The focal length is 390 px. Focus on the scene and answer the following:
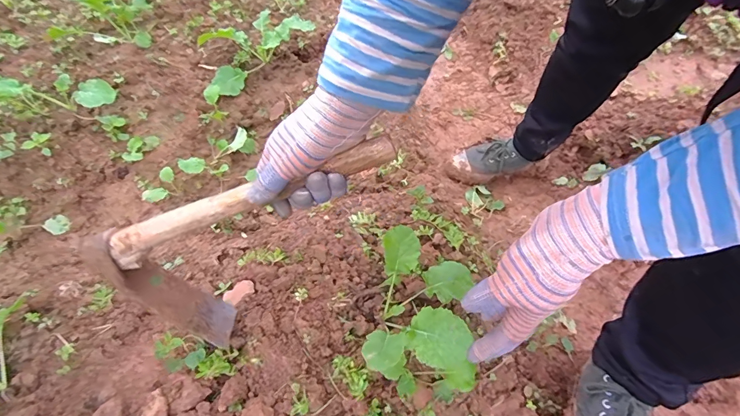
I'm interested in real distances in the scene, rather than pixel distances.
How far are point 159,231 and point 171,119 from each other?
2.136 ft

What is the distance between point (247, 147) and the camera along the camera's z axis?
954 millimetres

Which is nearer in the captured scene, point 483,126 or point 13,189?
point 13,189

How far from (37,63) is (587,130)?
5.135 ft

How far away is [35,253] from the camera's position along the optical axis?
840mm

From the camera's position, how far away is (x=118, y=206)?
89.8 centimetres

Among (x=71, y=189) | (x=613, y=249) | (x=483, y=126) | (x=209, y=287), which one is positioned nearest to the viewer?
(x=613, y=249)

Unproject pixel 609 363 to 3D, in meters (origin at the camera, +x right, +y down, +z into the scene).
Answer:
(0.322, 0.209, 0.526)

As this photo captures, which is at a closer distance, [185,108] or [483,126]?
[185,108]

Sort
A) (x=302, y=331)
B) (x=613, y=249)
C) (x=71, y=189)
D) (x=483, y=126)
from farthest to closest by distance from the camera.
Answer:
(x=483, y=126)
(x=71, y=189)
(x=302, y=331)
(x=613, y=249)

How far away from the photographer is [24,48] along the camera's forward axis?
1.231 metres

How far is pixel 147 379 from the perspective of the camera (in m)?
0.556

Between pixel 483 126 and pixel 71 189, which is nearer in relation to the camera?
pixel 71 189

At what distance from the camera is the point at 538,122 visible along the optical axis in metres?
0.848

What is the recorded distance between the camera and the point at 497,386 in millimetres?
549

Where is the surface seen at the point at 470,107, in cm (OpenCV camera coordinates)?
(31.6, -31.6, 123.4)

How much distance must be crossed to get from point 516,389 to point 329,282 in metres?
0.308

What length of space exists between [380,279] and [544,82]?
1.782 feet

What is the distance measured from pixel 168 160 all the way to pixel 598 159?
1.009 metres

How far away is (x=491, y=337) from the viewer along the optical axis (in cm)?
34.8

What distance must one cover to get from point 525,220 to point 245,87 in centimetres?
75.8

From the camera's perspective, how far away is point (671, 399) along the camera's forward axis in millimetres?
467

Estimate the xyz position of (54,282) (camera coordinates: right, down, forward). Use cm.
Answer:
(-63.0, 15.0, 78.5)
